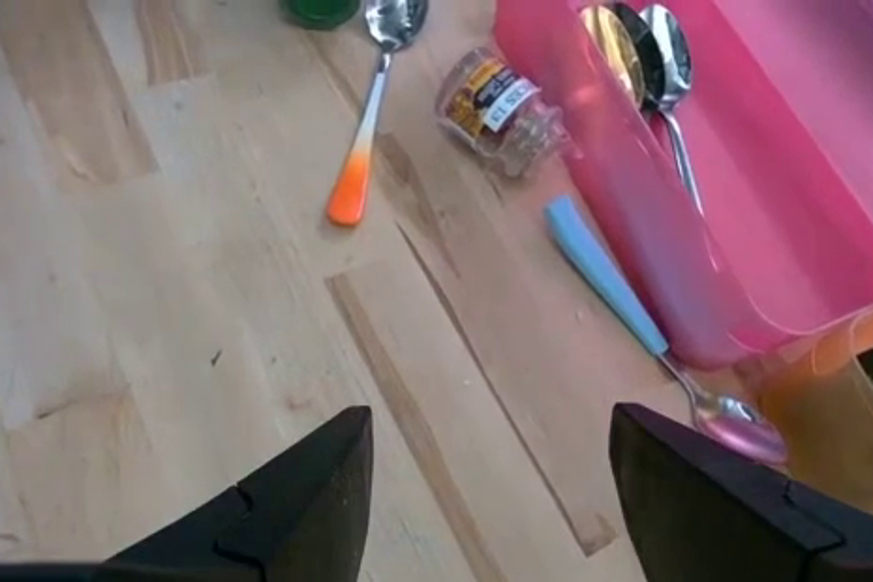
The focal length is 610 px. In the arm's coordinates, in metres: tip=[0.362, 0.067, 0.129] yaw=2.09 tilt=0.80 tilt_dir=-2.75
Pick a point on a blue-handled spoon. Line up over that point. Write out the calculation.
Blue-handled spoon: at (648, 323)
Going straight down, the gripper lands at: (430, 533)
Error right in the image ≈ 0.101 m
Error up in the image ≈ 0.096 m
Image right, in the arm's axes = (cos(yaw), sin(yaw)) = (cos(2.09), sin(2.09)) = (-0.496, 0.868)
Image up, in the arm's axes = (-sin(yaw), cos(yaw)) = (-0.868, -0.496)
Move = error right × image right + error up × image up = 0.101 × (-0.496, 0.868) + 0.096 × (-0.868, -0.496) = (-0.133, 0.040) m
New position = tip + move = (0.362, 0.067) + (-0.133, 0.040) = (0.229, 0.107) m
Length of the move = √((-0.133)² + 0.040²) = 0.139 m
Lined up before moving (within 0.02 m)? 0.139 ≥ 0.02, so no
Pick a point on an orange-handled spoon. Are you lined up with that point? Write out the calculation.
Orange-handled spoon: at (352, 181)
Going straight down, the gripper lands at: (430, 533)
Error right in the image ≈ -0.040 m
Error up in the image ≈ 0.159 m
Image right, in the arm's axes = (cos(yaw), sin(yaw)) = (cos(2.09), sin(2.09)) = (-0.496, 0.868)
Image up, in the arm's axes = (-sin(yaw), cos(yaw)) = (-0.868, -0.496)
Move = error right × image right + error up × image up = -0.040 × (-0.496, 0.868) + 0.159 × (-0.868, -0.496) = (-0.118, -0.114) m
New position = tip + move = (0.362, 0.067) + (-0.118, -0.114) = (0.244, -0.047) m
Length of the move = √((-0.118)² + (-0.114)²) = 0.164 m
Lined up (within 0.02 m)? 0.164 ≥ 0.02, so no
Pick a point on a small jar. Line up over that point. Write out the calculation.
Small jar: at (494, 104)
Going straight down, the gripper lands at: (430, 533)
Error right in the image ≈ 0.023 m
Error up in the image ≈ 0.185 m
Image right, in the arm's axes = (cos(yaw), sin(yaw)) = (cos(2.09), sin(2.09)) = (-0.496, 0.868)
Image up, in the arm's axes = (-sin(yaw), cos(yaw)) = (-0.868, -0.496)
Move = error right × image right + error up × image up = 0.023 × (-0.496, 0.868) + 0.185 × (-0.868, -0.496) = (-0.172, -0.072) m
New position = tip + move = (0.362, 0.067) + (-0.172, -0.072) = (0.190, -0.005) m
Length of the move = √((-0.172)² + (-0.072)²) = 0.186 m
Lined up before moving (within 0.02 m)? 0.186 ≥ 0.02, so no
